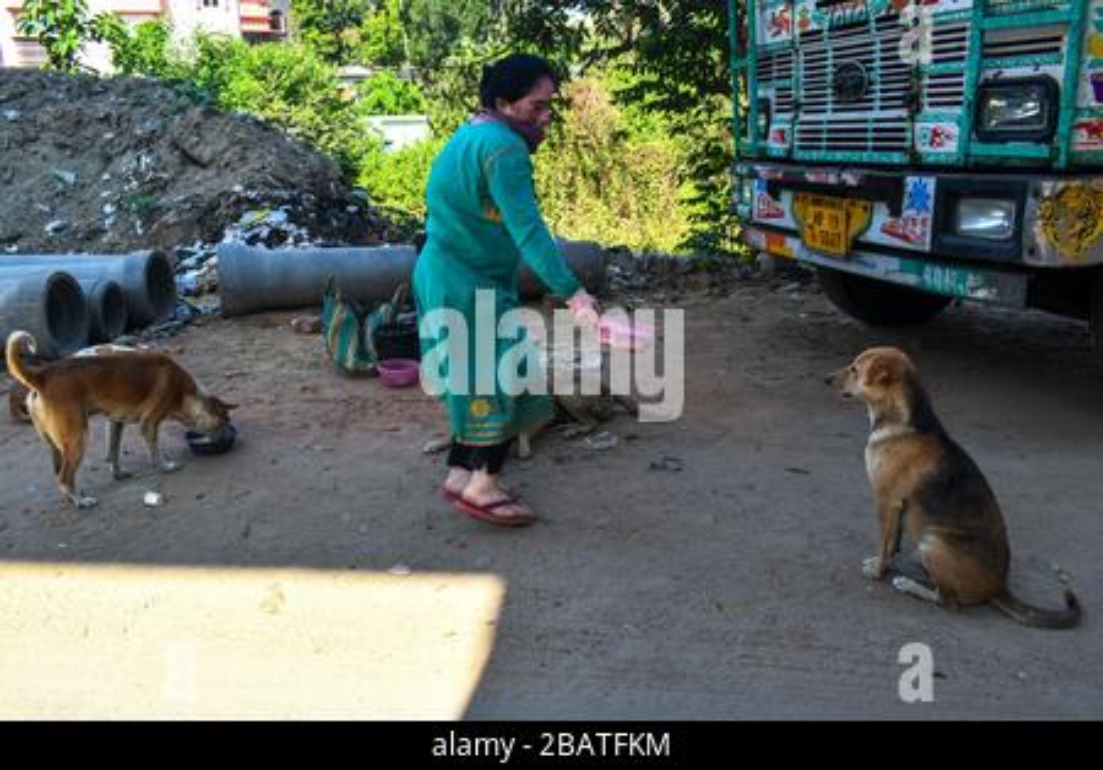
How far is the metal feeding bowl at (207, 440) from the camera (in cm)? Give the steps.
Opposite edges: (186, 445), (237, 437)
True size ≈ 24.0 cm
Apparent size = √((237 - 186)² + (445 - 437)²) = 52 px
Focal length ≈ 980 px
Distance = focal length · true size / apparent size = 980 · 24.0 / 52 = 452.3 cm
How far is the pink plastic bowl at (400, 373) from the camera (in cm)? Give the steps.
Opposite edges: (377, 372), (419, 372)
True size ≈ 24.3 cm
Apparent size = 419 - 377 = 42 px
Distance = focal length · true size / apparent size = 980 · 24.3 / 42 = 567.0 cm
